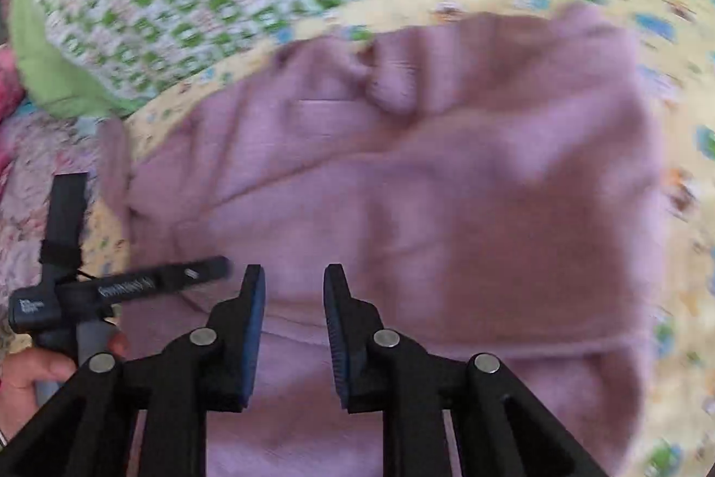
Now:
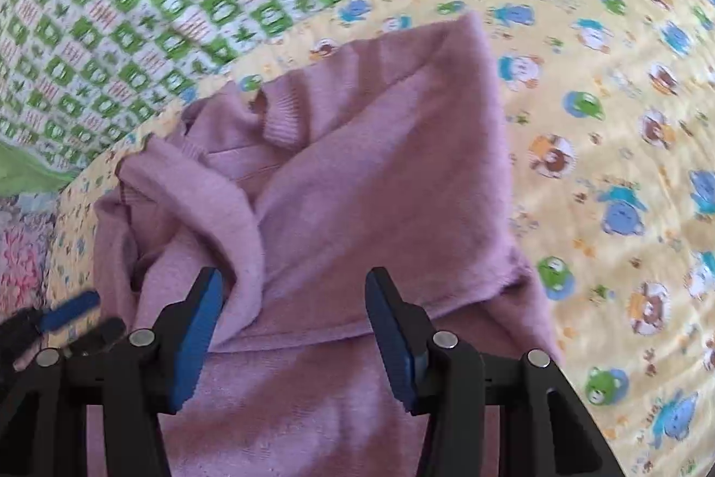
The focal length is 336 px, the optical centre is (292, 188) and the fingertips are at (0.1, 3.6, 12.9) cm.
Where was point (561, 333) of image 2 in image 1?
[651, 396]
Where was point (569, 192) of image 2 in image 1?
[688, 238]
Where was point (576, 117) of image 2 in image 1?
[705, 156]
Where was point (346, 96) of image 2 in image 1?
[471, 70]
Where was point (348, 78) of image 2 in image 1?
[475, 49]
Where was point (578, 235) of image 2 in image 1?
[687, 289]
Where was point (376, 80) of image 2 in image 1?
[507, 59]
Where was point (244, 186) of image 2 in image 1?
[332, 146]
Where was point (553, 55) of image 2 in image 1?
[691, 81]
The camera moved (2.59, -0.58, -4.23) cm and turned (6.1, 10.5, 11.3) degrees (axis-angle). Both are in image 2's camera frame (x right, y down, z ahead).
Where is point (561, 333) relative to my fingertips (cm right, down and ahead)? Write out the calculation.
Same point in image 1: (651, 396)
Lens distortion: too large to triangulate
Depth ≈ 12.4 cm
Right of the camera ≈ 14.5 cm
Down from the camera ≈ 7.8 cm
Offset = (right, down, depth) - fingertips = (14.5, 7.8, 12.4) - (0.1, 3.6, 12.9) = (14.4, 4.2, -0.5) cm
Would the fingertips close on that exact spot? no
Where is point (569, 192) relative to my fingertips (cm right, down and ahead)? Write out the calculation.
Same point in image 1: (688, 238)
Lens distortion: too large to triangulate
Depth ≈ 15.3 cm
Right of the camera ≈ 16.9 cm
Down from the camera ≈ 0.2 cm
Offset = (right, down, depth) - fingertips = (16.9, 0.2, 15.3) - (0.1, 3.6, 12.9) = (16.8, -3.4, 2.4) cm
Would the fingertips close on that exact spot? no
